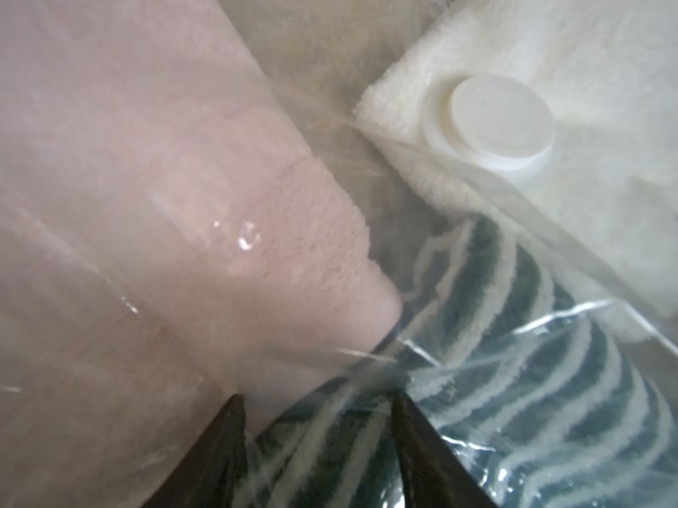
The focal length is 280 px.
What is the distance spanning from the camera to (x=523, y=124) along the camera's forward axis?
0.11m

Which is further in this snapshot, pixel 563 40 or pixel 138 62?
pixel 563 40

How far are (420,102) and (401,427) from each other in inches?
4.28

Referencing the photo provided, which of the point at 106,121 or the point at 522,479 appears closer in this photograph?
the point at 106,121

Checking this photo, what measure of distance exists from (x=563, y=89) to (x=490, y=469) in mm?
143

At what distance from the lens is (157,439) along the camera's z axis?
93 millimetres

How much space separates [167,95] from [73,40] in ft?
0.08

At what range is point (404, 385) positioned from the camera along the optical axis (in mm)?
104

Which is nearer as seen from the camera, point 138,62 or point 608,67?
point 138,62

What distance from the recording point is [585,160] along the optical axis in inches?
4.79

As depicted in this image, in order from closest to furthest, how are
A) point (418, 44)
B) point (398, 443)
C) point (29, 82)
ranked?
1. point (29, 82)
2. point (398, 443)
3. point (418, 44)

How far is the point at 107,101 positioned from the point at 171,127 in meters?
0.01

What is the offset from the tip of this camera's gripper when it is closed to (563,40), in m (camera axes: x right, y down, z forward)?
(0.097, -0.131, 0.025)

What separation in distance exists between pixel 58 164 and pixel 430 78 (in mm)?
125

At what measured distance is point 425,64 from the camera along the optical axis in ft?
0.38

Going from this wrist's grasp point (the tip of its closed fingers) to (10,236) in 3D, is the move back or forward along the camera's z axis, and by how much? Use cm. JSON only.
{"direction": "back", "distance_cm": 3.0}

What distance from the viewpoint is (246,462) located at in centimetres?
9.5

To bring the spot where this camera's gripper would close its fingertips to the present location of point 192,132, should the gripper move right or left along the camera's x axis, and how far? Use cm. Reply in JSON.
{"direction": "left", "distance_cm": 3.4}

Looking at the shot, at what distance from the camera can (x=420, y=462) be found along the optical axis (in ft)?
0.24

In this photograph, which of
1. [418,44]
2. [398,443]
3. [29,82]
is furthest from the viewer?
[418,44]

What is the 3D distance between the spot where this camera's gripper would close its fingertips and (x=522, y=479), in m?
0.07

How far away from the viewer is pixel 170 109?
0.241ft

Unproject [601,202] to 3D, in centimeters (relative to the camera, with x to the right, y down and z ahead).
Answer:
(10.4, -1.9, 11.8)

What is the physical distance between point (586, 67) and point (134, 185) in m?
0.17

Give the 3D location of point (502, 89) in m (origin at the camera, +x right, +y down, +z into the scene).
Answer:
(0.063, -0.060, 0.112)

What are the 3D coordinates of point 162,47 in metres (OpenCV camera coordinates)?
(-0.049, -0.054, 0.076)

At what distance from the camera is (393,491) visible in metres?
0.09
